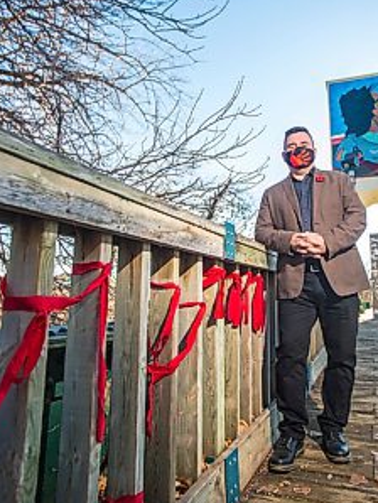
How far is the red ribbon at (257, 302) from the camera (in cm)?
239.1
